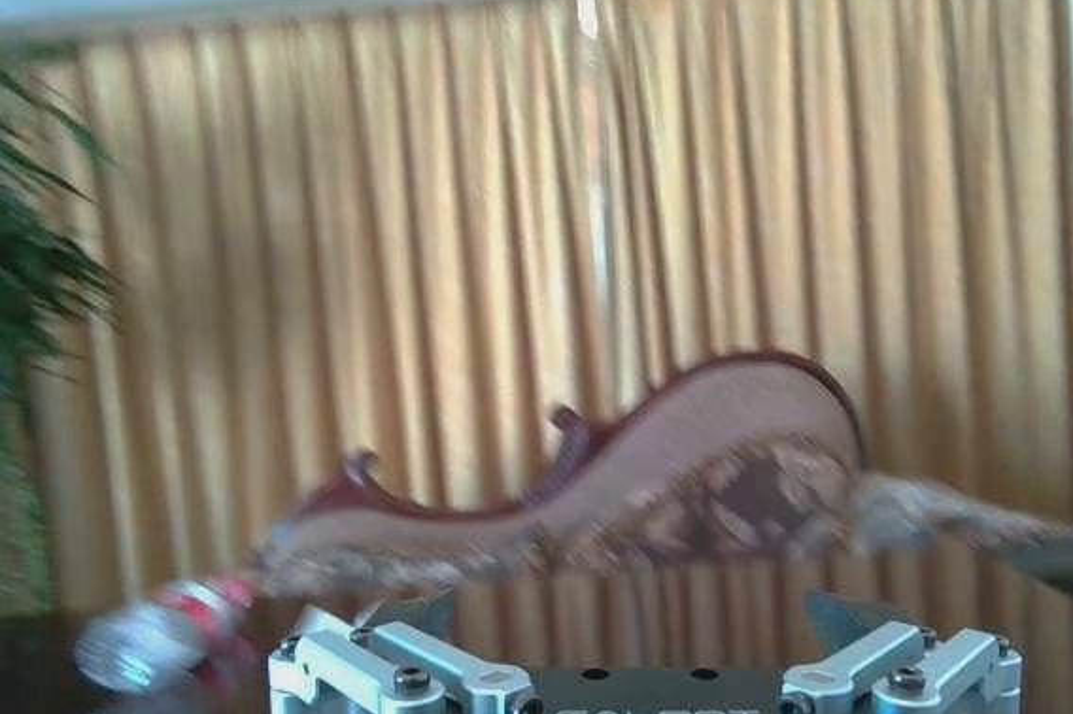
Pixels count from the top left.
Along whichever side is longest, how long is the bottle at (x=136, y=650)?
Roughly 17.1cm
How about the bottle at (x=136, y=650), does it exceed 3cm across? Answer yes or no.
Yes
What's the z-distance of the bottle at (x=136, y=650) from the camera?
Roughly 58.3cm
